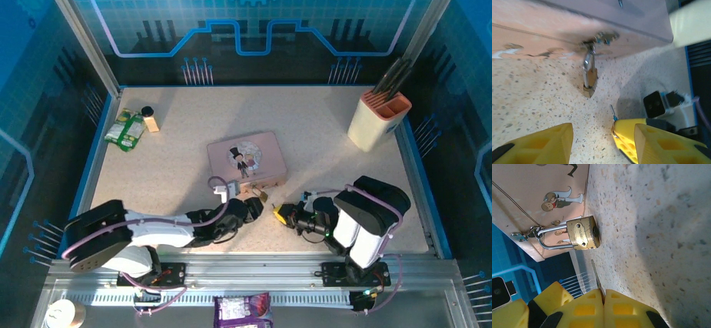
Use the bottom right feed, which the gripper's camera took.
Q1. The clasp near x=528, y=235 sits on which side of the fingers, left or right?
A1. Left

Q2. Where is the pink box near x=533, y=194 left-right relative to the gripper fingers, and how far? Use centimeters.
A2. 5.8 centimeters to the left

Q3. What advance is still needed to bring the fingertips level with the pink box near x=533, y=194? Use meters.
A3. 0.048 meters

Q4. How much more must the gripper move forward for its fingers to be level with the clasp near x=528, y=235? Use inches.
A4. 2.9 inches

